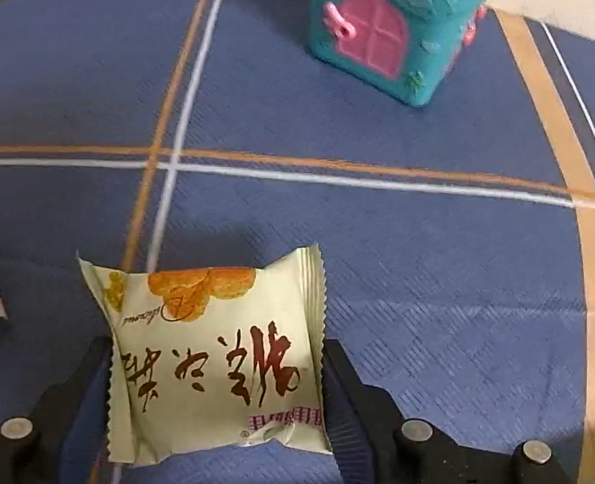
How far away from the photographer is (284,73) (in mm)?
205

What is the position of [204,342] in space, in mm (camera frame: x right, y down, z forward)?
(-24, 26, 108)

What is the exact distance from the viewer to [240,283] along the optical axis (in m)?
0.12

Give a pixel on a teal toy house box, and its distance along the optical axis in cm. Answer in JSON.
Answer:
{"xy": [400, 0], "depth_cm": 15.2}

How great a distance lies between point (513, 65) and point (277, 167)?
0.17 m

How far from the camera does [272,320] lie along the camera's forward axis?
0.11 metres

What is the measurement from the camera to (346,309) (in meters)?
0.16

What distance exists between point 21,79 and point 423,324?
24.0 cm

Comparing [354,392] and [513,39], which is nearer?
[354,392]

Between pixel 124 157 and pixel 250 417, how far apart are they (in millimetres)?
127

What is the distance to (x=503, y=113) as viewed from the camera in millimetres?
209

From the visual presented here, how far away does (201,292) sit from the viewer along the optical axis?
11.5cm

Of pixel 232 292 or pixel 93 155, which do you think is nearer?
pixel 232 292

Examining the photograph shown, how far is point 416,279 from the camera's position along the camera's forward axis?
0.17m

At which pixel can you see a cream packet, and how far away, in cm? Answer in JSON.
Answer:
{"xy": [215, 356], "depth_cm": 10.7}

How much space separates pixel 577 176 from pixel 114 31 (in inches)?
10.71

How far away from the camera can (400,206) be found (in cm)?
17.8

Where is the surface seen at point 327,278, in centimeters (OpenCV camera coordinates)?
(1.1, 1.4, 16.2)
